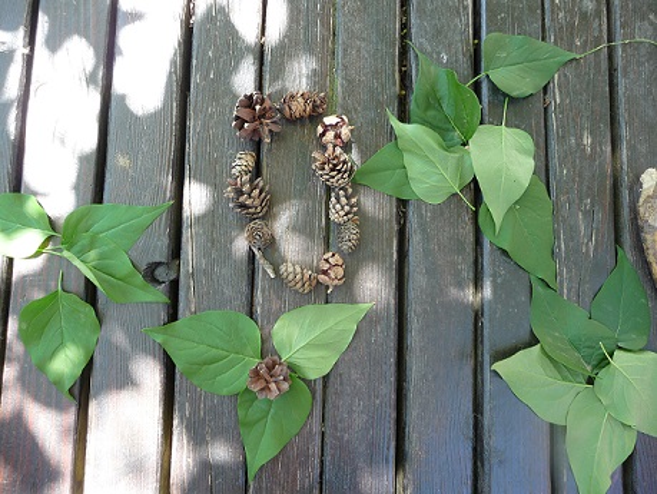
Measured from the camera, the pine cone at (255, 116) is 63.5 cm away.
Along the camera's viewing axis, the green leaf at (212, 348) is 61.9 cm out.
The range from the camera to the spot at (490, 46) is 64.9 cm.
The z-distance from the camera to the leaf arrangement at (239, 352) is 62.3 cm.
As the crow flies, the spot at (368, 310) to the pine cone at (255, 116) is 15.8 cm.
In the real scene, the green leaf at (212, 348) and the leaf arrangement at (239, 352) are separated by 1.9 cm, point to point.
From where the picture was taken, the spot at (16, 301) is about 64.2 cm away.
